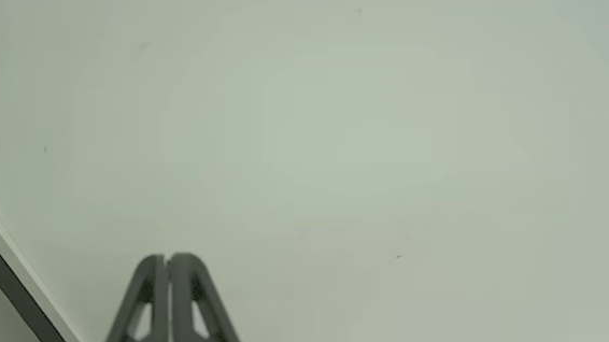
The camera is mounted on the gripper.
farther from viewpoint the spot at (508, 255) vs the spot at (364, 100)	the spot at (508, 255)
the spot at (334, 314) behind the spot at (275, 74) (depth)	8.0 inches
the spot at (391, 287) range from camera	32.9 inches
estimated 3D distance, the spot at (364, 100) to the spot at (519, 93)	6.9 inches
